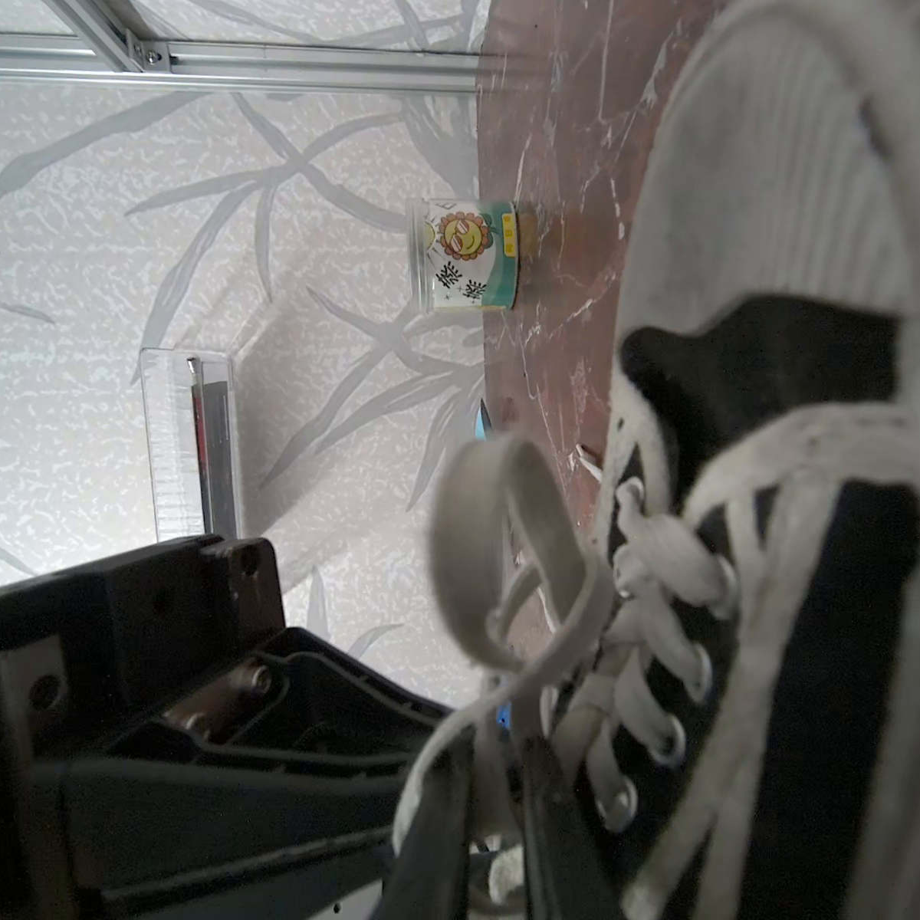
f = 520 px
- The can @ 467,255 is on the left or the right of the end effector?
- Left for the can @ 467,255.
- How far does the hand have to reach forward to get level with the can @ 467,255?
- The can @ 467,255: 36.3 centimetres.
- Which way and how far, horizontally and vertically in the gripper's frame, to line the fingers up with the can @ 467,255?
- It's 1.3 centimetres left and 4.1 centimetres up.
